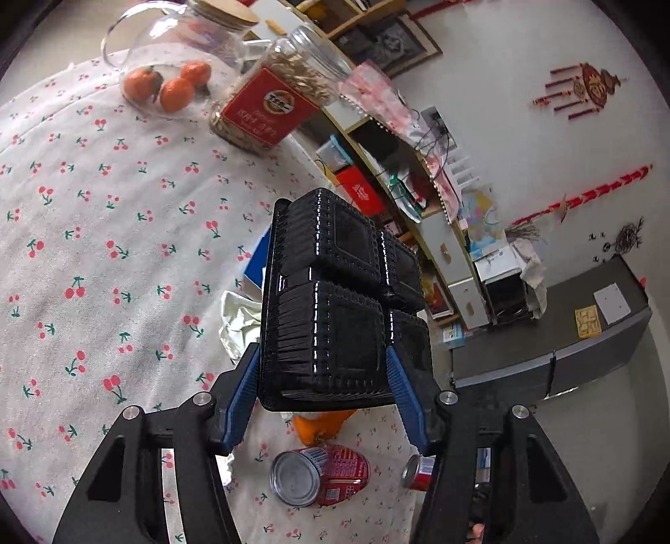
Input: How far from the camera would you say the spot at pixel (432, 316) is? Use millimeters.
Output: 1707
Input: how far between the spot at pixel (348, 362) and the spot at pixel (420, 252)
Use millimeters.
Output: 1392
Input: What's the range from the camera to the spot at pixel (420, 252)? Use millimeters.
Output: 1370
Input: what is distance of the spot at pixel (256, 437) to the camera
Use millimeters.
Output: 173
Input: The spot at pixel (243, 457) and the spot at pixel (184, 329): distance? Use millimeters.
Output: 107
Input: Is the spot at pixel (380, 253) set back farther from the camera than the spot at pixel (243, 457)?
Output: No.
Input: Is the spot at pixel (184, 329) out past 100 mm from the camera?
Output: Yes.
